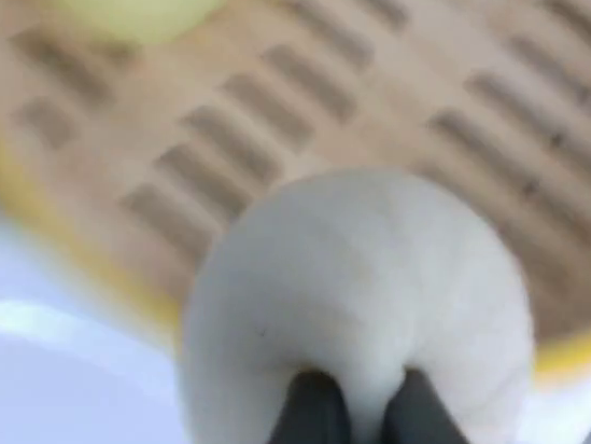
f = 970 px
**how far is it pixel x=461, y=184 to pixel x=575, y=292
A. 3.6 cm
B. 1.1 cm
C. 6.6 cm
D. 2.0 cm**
A. 3.6 cm

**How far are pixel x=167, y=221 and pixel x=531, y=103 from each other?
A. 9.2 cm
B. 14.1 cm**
A. 9.2 cm

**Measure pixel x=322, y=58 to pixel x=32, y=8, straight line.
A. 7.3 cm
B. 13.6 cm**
A. 7.3 cm

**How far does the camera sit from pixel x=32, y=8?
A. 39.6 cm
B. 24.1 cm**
B. 24.1 cm

